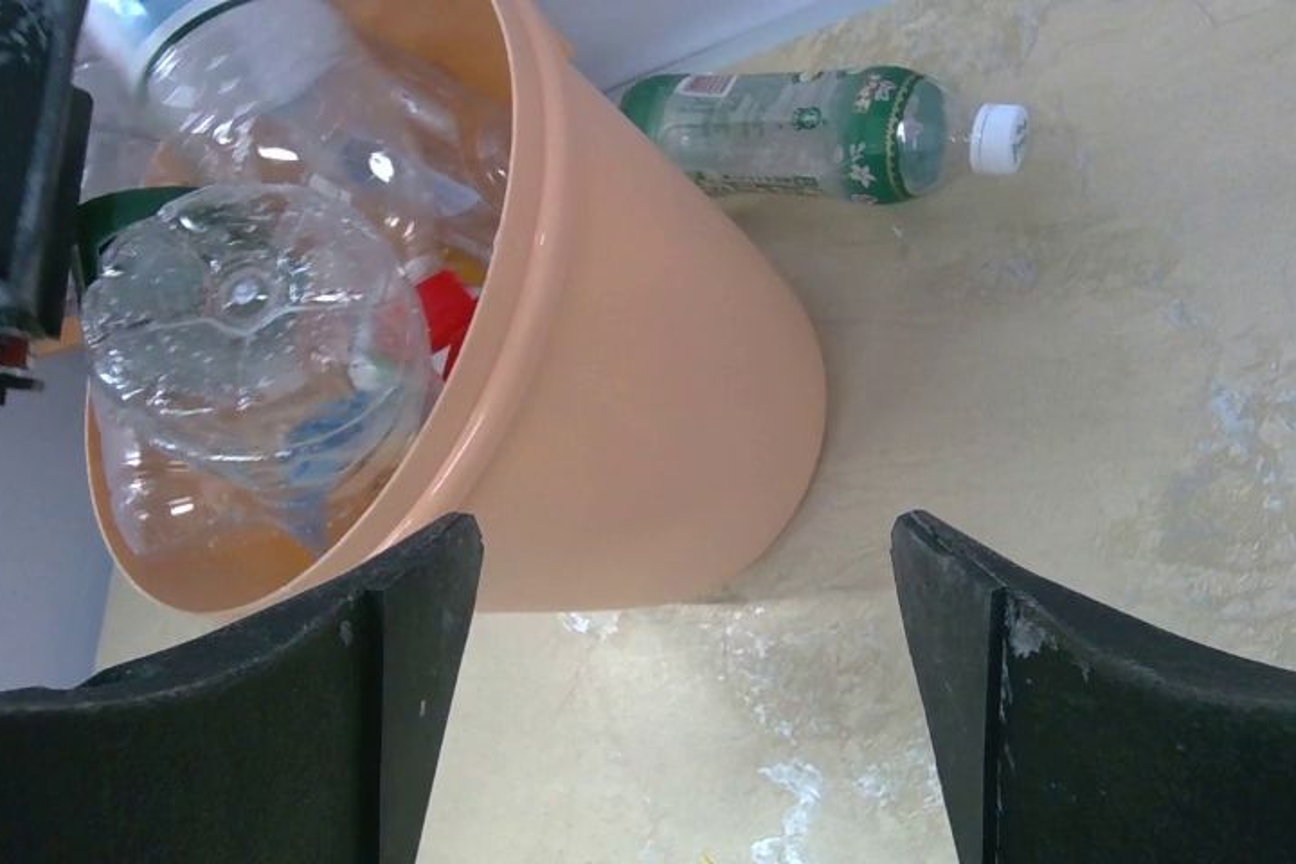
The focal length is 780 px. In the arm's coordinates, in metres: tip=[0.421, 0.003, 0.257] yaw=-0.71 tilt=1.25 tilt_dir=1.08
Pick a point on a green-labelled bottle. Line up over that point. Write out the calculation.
Green-labelled bottle: at (816, 128)
Spot straight below the gripper: (985, 609)
Gap right in the image ≈ -0.039 m
Gap up in the image ≈ 0.223 m
Image right, in the arm's axes = (cos(yaw), sin(yaw)) = (cos(-0.71), sin(-0.71)) = (0.758, -0.652)
Image up, in the arm's axes = (-sin(yaw), cos(yaw)) = (0.652, 0.758)
Move = gap right · image right + gap up · image up = -0.039 · (0.758, -0.652) + 0.223 · (0.652, 0.758) = (0.116, 0.194) m
Goal = tip + move = (0.421, 0.003) + (0.116, 0.194) = (0.537, 0.197) m
Distance to move = √(0.116² + 0.194²) = 0.226 m
Lined up already (within 0.02 m)? 0.226 ≥ 0.02, so no
